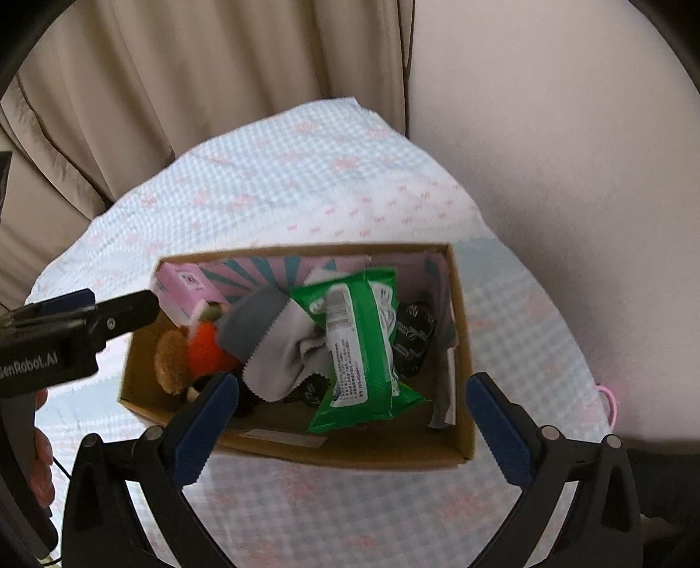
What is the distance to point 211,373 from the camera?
0.236 metres

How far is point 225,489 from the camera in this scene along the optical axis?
0.715 feet

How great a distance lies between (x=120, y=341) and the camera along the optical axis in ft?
1.073

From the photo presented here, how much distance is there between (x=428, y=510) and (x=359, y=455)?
5.08 inches

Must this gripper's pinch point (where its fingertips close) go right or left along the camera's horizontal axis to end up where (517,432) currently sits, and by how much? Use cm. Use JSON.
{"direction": "right", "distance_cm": 5.2}

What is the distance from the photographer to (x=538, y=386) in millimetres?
230

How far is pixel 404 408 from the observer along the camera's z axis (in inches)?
6.07

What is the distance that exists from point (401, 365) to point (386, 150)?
41.4 centimetres

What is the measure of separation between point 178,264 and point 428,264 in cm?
26.2

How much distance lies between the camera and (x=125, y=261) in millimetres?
414

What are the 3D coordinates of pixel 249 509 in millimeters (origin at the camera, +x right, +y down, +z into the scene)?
(-107, 226, 206)

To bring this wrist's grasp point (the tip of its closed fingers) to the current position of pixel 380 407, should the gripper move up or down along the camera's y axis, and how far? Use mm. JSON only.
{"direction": "down", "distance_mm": 27}

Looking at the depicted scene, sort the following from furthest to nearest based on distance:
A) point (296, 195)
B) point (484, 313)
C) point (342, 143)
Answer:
point (342, 143) > point (296, 195) > point (484, 313)

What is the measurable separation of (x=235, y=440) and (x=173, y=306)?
190 millimetres

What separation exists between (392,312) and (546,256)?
0.404 meters

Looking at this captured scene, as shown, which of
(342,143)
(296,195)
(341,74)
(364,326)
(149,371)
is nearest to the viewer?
(364,326)

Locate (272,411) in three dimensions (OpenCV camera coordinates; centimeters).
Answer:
(-7.9, 11.7, 25.2)

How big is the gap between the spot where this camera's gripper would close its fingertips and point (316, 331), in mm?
75

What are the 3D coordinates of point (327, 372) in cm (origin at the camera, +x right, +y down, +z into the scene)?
(-1.5, 5.2, 18.5)

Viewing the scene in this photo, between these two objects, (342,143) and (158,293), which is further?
(342,143)

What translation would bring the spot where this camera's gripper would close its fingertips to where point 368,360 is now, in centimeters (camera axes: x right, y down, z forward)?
(1.0, -0.1, 2.2)

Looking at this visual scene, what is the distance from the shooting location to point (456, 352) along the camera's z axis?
173 millimetres

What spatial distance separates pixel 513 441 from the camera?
0.065m

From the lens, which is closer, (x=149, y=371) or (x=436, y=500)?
(x=436, y=500)

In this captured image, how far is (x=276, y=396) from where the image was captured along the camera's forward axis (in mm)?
211

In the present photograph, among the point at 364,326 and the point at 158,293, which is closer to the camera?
the point at 364,326

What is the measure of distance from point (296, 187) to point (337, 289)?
12.47 inches
